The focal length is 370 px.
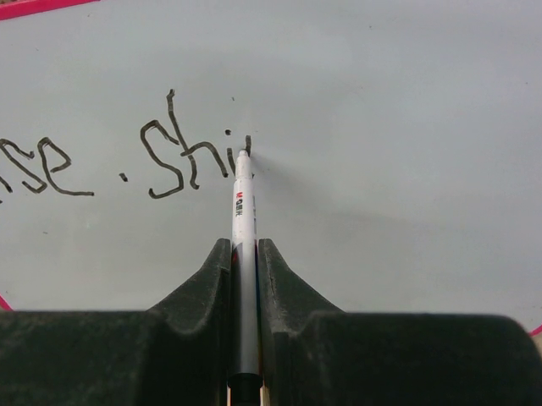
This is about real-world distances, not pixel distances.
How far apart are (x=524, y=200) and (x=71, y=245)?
0.281 meters

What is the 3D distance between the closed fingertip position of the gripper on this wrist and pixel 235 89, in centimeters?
8.0

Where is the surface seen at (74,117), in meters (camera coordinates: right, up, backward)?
(-0.101, 0.044, -0.184)

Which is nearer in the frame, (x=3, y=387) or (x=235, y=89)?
(x=3, y=387)

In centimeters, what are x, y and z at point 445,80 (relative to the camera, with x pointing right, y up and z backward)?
(8.4, 5.9, -18.3)

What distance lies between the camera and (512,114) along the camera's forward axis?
0.194m

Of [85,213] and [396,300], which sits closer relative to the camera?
[85,213]

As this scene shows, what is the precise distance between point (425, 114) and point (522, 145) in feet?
0.194

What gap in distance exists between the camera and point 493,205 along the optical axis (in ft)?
0.742

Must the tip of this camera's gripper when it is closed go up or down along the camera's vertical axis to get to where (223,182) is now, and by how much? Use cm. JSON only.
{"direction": "up", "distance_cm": 3.0}

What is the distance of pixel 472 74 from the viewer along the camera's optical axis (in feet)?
0.596

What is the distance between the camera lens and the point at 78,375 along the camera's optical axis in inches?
1.16

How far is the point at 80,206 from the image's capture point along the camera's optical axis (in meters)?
0.214

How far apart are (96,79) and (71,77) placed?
0.039 feet

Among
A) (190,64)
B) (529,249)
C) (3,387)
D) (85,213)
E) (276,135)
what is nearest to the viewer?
(3,387)

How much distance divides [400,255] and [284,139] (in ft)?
0.375

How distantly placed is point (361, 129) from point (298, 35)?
0.189 feet

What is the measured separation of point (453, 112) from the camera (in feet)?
0.631

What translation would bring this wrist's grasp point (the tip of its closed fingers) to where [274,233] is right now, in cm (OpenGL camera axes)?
(1.2, -0.2, -8.3)

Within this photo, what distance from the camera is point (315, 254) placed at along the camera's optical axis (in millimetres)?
243

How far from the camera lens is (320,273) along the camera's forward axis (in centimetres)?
25.3

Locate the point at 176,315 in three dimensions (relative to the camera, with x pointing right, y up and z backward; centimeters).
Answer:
(-1.9, -2.3, -7.3)

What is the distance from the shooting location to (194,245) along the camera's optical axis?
0.769 feet

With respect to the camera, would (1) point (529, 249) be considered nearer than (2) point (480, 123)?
No

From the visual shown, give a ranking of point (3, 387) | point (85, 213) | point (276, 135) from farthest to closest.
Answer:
point (85, 213), point (276, 135), point (3, 387)

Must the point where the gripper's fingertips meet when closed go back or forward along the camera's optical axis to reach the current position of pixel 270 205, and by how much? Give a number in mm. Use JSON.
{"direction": "forward", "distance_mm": 70}

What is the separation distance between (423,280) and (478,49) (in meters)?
0.153
